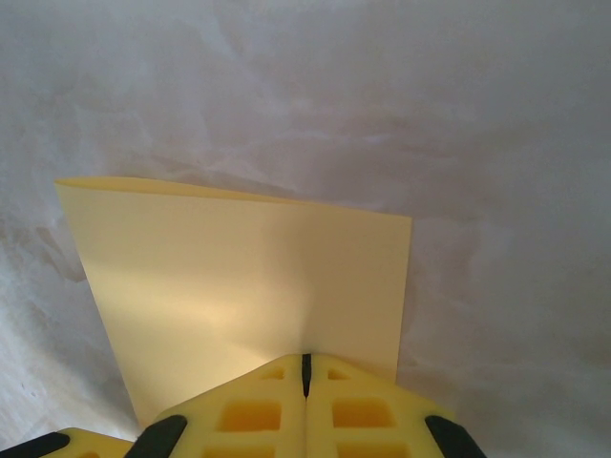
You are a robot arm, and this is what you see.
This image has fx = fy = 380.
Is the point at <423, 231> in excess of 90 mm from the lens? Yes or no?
no

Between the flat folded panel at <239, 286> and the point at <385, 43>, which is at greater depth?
the flat folded panel at <239, 286>

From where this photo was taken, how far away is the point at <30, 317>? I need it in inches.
6.6 in

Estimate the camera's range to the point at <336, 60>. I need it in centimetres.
6.5 cm

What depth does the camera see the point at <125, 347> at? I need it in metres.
0.130 m

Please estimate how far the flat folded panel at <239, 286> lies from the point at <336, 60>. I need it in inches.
2.2 in

